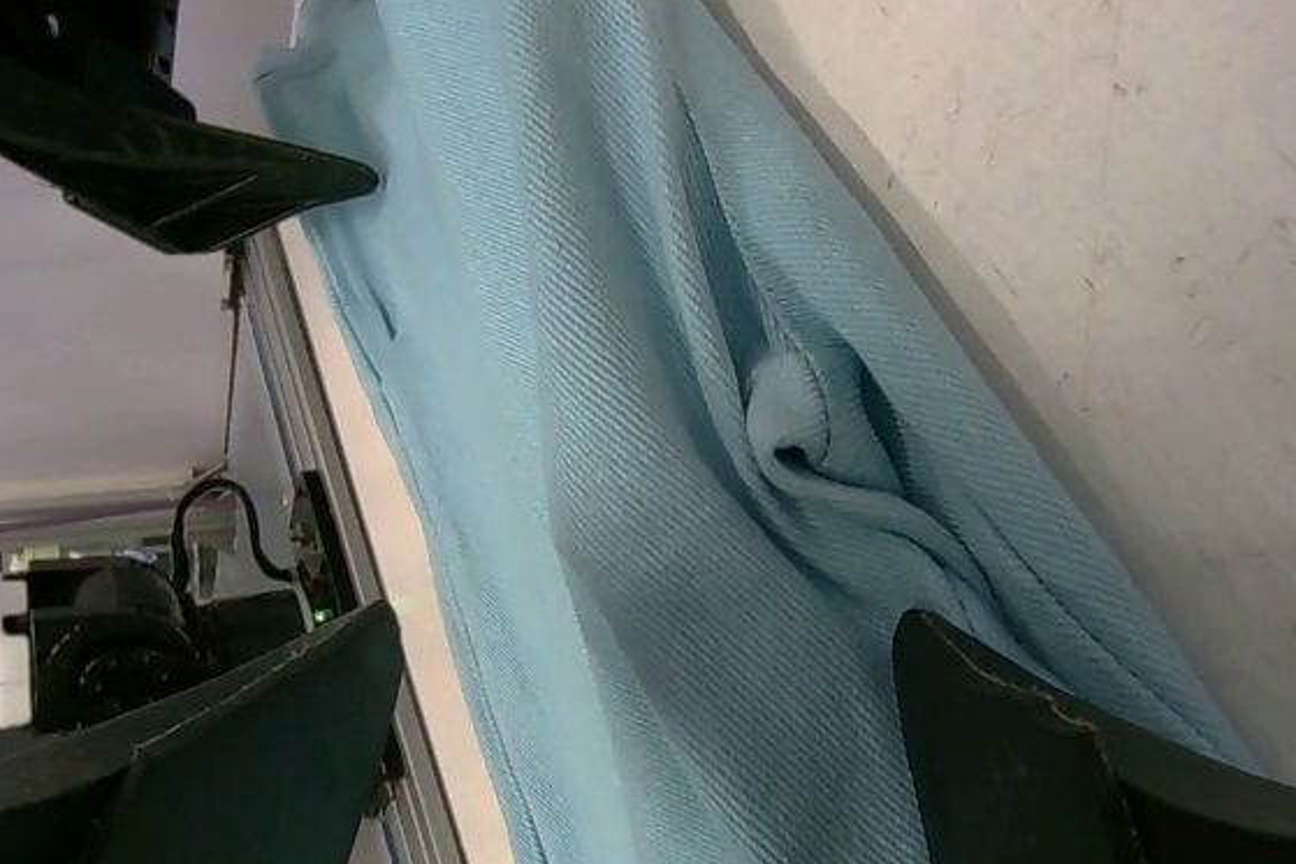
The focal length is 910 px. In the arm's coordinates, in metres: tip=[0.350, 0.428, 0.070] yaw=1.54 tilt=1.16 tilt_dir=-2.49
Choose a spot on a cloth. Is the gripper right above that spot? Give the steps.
Cloth: pixel (617, 494)
Spot straight below the gripper: (693, 624)
Error right in the picture ~ -0.015 m
Error up in the picture ~ 0.022 m
Picture right, in the arm's axes = (cos(yaw), sin(yaw)) = (cos(1.54), sin(1.54)) = (0.031, 1.000)
Picture up, in the arm's axes = (-sin(yaw), cos(yaw)) = (-1.000, 0.031)
Move = error right * picture right + error up * picture up = -0.015 * (0.031, 1.000) + 0.022 * (-1.000, 0.031) = (-0.022, -0.014) m
New position = tip + move = (0.350, 0.428) + (-0.022, -0.014) = (0.328, 0.414) m
Distance to move = sqrt((-0.022)**2 + (-0.014)**2) = 0.026 m
Lined up (within 0.02 m)? 0.026 >= 0.02, so no
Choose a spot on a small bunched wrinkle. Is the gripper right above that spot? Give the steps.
Small bunched wrinkle: pixel (798, 413)
Spot straight below the gripper: (693, 624)
Error right in the picture ~ 0.010 m
Error up in the picture ~ 0.035 m
Picture right, in the arm's axes = (cos(yaw), sin(yaw)) = (cos(1.54), sin(1.54)) = (0.031, 1.000)
Picture up, in the arm's axes = (-sin(yaw), cos(yaw)) = (-1.000, 0.031)
Move = error right * picture right + error up * picture up = 0.010 * (0.031, 1.000) + 0.035 * (-1.000, 0.031) = (-0.035, 0.011) m
New position = tip + move = (0.350, 0.428) + (-0.035, 0.011) = (0.315, 0.439) m
Distance to move = sqrt((-0.035)**2 + 0.011**2) = 0.037 m
Lined up (within 0.02 m)? 0.037 >= 0.02, so no
